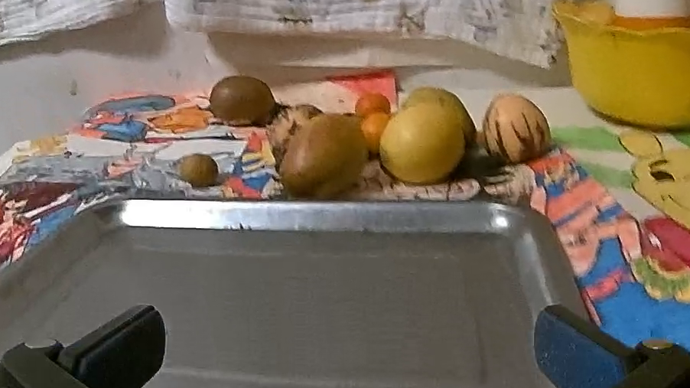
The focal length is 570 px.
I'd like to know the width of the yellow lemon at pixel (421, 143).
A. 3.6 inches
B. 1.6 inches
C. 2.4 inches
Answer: C
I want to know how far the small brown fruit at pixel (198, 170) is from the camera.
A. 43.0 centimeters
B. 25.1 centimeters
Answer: A
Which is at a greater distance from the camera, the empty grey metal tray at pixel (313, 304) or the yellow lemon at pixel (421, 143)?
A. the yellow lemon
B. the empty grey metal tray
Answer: A
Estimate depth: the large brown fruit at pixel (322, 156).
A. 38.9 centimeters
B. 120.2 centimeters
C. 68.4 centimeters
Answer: A
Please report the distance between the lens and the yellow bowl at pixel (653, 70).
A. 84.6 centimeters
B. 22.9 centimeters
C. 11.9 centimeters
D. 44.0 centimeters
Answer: D
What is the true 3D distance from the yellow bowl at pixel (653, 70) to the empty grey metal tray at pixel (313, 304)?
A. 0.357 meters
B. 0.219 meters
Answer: A
